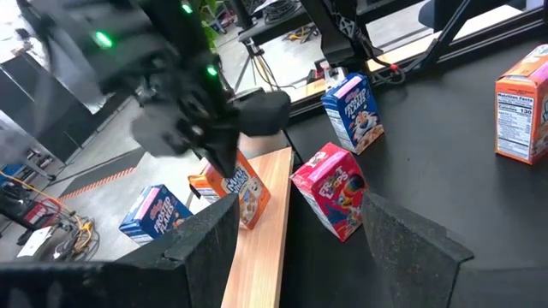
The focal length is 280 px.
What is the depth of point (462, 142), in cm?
41.8
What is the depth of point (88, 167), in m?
4.148
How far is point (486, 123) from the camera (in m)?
0.422
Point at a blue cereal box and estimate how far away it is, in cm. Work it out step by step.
Location: (348, 101)
Edge pixels: (332, 124), (375, 104)
Size in pixels = √((375 - 332)² + (124 - 104)²) = 47 px
Actual size ≈ 8.1 cm
Depth = focal length × actual size / size in pixels = 280 × 8.1 / 47 = 48.3 cm
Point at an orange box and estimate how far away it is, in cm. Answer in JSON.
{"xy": [522, 85], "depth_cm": 29.1}
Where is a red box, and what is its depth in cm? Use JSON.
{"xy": [328, 179], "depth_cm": 33.8}
